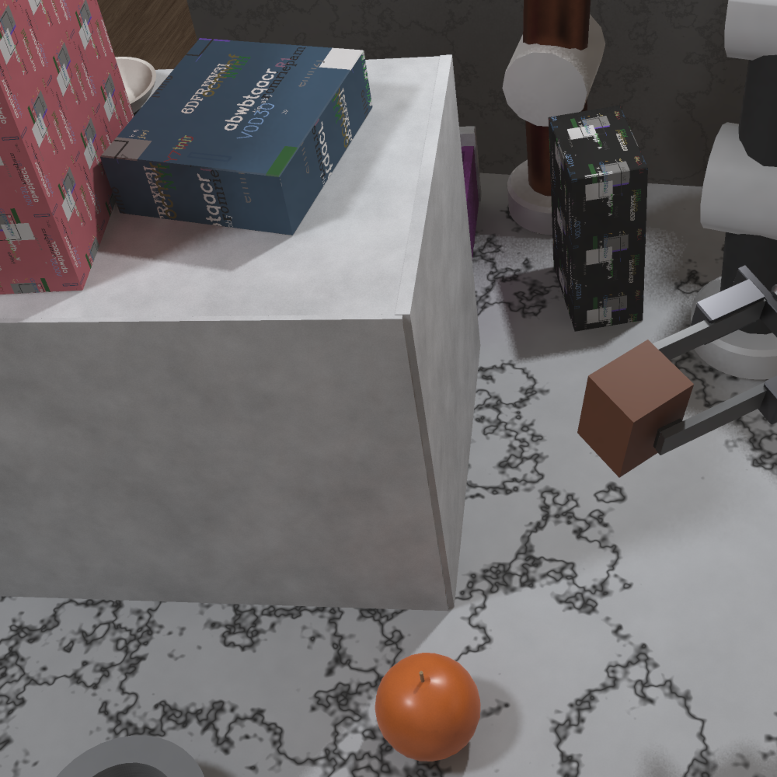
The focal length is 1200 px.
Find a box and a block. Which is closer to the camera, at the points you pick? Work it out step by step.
Box: at (240, 134), depth ≈ 76.5 cm
Block: at (632, 405), depth ≈ 63.5 cm
Comparison: 63.5 < 76.5
Answer: block
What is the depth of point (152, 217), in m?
0.79
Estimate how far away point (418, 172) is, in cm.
79.2
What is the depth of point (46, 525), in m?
0.89
